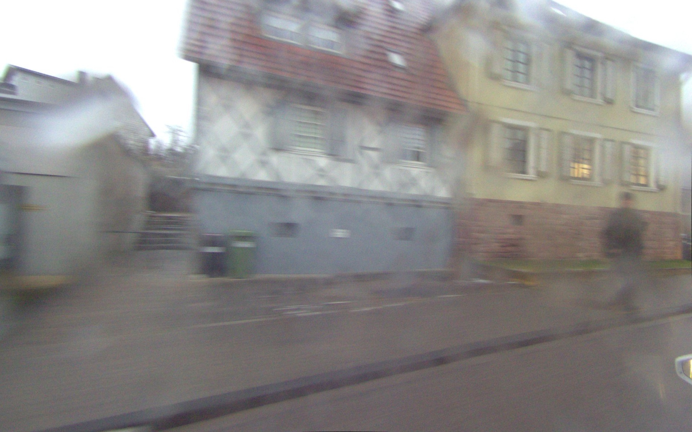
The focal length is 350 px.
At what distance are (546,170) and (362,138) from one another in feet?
21.7

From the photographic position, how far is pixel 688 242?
15.4 m

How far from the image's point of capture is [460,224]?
1059cm

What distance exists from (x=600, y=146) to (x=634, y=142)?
206 centimetres

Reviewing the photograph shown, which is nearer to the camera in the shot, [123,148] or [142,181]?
[123,148]

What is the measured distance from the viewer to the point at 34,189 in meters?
7.85

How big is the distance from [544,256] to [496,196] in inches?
105

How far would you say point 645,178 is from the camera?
13685 millimetres

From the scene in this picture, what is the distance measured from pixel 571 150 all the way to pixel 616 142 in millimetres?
1891

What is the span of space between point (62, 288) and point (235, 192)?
14.1 feet

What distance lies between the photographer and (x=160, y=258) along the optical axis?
31.4ft

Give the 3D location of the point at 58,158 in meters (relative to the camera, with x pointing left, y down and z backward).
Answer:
(6.58, -1.30, -8.04)

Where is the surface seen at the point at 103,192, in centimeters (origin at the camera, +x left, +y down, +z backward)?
(621, -63, -900)

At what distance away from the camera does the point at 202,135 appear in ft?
26.4

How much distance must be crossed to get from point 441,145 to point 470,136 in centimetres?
104

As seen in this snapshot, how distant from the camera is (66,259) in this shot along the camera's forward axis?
8.11m

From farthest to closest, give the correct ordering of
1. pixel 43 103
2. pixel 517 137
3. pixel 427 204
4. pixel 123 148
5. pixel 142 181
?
pixel 142 181 > pixel 517 137 > pixel 123 148 > pixel 427 204 > pixel 43 103

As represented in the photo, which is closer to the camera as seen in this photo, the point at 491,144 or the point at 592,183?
the point at 491,144

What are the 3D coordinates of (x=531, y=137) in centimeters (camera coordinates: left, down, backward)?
(-594, -254, -1155)

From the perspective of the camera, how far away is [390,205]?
9.97 m

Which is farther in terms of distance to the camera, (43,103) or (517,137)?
(517,137)

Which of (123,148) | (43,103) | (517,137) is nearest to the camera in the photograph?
(43,103)

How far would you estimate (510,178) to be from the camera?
11290mm
